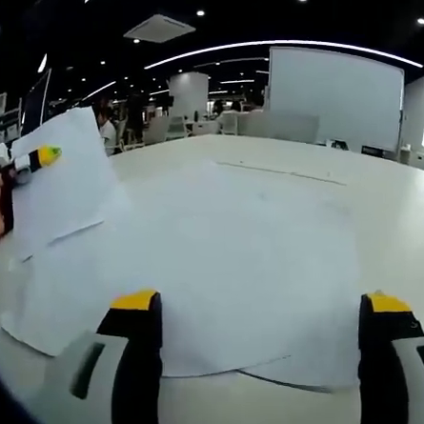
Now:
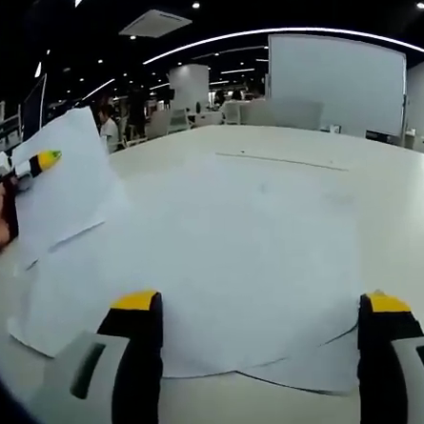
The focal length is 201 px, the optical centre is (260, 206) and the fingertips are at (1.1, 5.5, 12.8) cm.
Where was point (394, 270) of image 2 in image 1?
[389, 280]
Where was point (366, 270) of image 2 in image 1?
[360, 280]
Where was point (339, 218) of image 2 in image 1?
[333, 230]
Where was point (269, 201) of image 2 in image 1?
[267, 209]
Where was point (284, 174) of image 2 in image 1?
[279, 186]
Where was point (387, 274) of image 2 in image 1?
[384, 281]
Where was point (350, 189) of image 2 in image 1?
[344, 202]
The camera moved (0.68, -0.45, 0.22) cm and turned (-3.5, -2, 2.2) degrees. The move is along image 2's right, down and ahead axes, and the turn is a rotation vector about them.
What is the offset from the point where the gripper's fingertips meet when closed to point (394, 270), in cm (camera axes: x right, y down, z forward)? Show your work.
In image 1: (389, 280)
Lens distortion: too large to triangulate
Depth ≈ 13.9 cm
Right of the camera ≈ 11.7 cm
Down from the camera ≈ 5.6 cm
From the fingertips = (right, down, depth) - fingertips = (11.7, 5.6, 13.9) - (1.1, 5.5, 12.8) = (10.6, 0.1, 1.1) cm
Is that point where the fingertips would close? no
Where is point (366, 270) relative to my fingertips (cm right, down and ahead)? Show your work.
In image 1: (360, 280)
Lens distortion: too large to triangulate
Depth ≈ 14.3 cm
Right of the camera ≈ 8.7 cm
Down from the camera ≈ 5.3 cm
From the fingertips = (right, down, depth) - fingertips = (8.7, 5.3, 14.3) - (1.1, 5.5, 12.8) = (7.6, -0.2, 1.5) cm
Is that point where the fingertips would close? no
